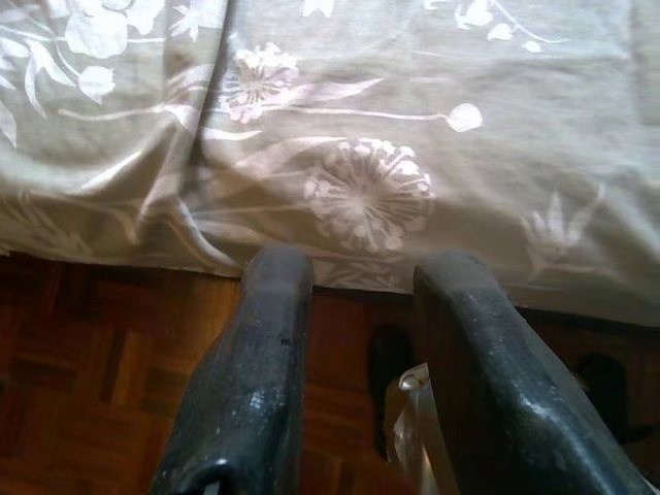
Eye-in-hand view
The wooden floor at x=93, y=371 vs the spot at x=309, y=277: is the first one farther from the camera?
yes
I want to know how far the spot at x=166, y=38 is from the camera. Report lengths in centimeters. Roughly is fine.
It's roughly 31cm from the lens.
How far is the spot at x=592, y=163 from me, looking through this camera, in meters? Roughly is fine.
Roughly 0.26m from the viewpoint.
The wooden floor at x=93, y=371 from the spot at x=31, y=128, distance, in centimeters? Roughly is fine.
61cm
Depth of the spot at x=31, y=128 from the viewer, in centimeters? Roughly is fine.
The camera is 32cm from the spot at x=31, y=128.
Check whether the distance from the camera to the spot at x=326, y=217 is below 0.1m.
no
